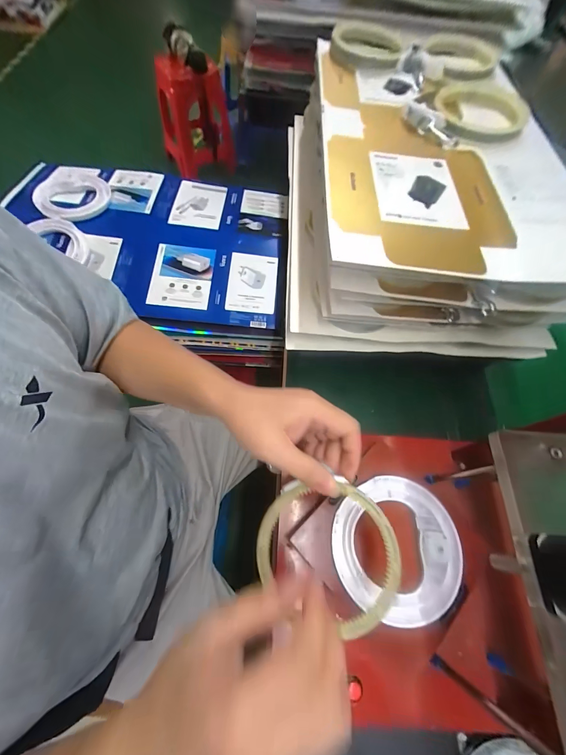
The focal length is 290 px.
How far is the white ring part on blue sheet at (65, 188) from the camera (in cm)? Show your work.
Opposite edges: (32, 194), (111, 194)
Physical span ≈ 15.5 cm
Span in the image = 111 − 32 = 79 px
Depth = focal length × physical span / span in the image = 290 × 15.5 / 79 = 56.9 cm
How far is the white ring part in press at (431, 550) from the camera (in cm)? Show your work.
Opposite edges: (397, 475), (397, 627)
Physical span ≈ 15.9 cm
Span in the image = 627 − 475 = 152 px
Depth = focal length × physical span / span in the image = 290 × 15.9 / 152 = 30.3 cm
